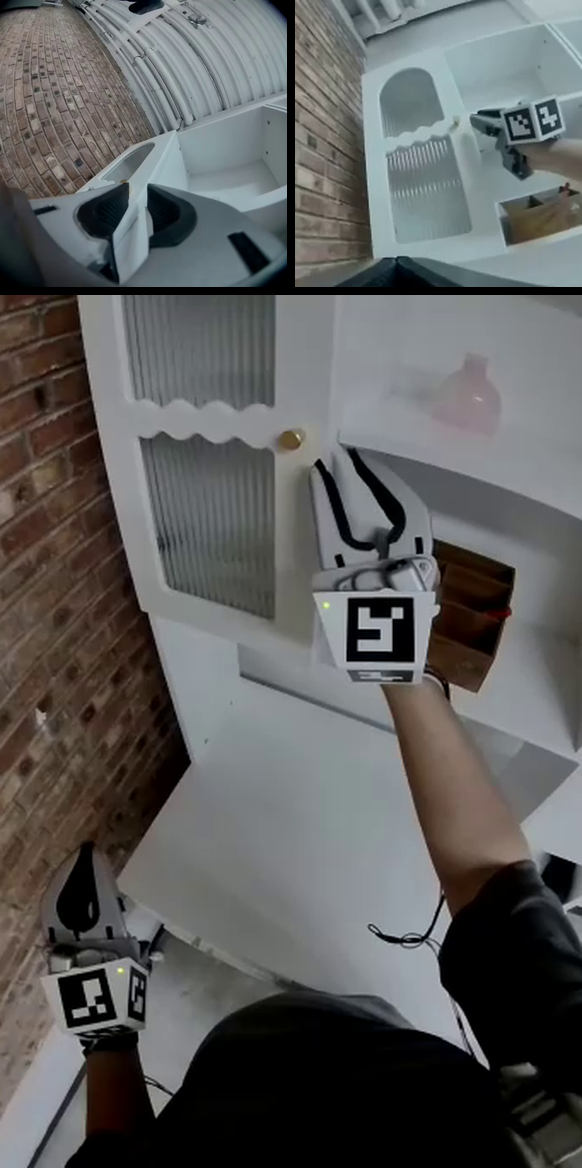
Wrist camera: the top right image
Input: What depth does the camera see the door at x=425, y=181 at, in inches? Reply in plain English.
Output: Along the camera's viewing axis, the door at x=425, y=181 is 27.9 inches out.
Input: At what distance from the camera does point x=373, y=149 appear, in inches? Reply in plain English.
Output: Point x=373, y=149 is at a depth of 21.3 inches.
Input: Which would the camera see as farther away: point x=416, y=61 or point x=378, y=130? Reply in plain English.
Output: Of point x=416, y=61 and point x=378, y=130, the camera is farther from point x=416, y=61.
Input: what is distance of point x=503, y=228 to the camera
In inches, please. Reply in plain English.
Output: From where the picture was taken, point x=503, y=228 is about 17.8 inches away.
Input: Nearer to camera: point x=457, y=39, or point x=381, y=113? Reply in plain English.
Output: Of point x=457, y=39 and point x=381, y=113, nearest the camera position is point x=381, y=113.
